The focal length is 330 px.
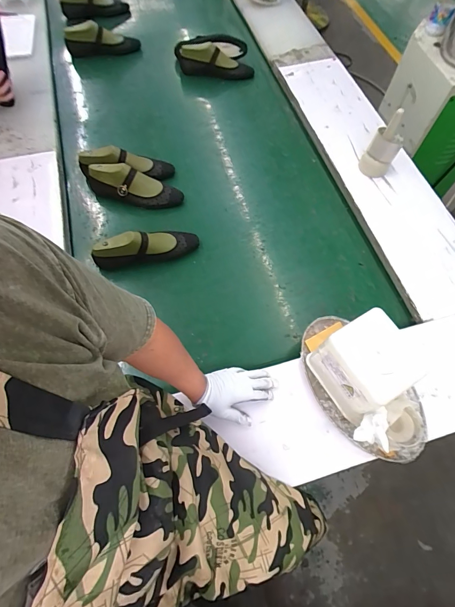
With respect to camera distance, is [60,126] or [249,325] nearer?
[249,325]

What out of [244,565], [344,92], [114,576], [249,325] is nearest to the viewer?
[114,576]

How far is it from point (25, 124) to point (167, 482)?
1.261 m

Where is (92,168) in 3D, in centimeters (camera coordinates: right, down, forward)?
(-41.7, -41.9, 101.5)

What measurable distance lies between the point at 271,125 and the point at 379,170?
450 millimetres

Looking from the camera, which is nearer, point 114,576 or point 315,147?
point 114,576

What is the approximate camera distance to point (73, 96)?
4.376ft

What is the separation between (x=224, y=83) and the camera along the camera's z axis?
1387 mm

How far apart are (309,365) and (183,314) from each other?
346mm

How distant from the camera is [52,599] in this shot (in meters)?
0.237

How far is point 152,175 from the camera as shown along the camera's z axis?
3.501 feet

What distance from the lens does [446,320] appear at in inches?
32.48

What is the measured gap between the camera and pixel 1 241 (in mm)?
219

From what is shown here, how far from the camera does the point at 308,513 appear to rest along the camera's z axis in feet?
1.994

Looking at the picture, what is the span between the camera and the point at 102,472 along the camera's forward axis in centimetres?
27.5

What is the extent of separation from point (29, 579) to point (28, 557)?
2.04 inches

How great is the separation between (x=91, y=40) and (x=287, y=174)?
3.614 ft

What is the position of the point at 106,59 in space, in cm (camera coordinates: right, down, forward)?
(-55.0, -111.1, 149.1)

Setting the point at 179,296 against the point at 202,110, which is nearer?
the point at 179,296

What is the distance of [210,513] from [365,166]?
1.034m

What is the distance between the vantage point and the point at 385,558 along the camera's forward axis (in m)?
1.234

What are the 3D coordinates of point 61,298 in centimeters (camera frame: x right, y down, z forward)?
(-13.0, -0.4, 25.6)

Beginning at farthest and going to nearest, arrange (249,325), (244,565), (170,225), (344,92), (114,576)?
(344,92), (170,225), (249,325), (244,565), (114,576)
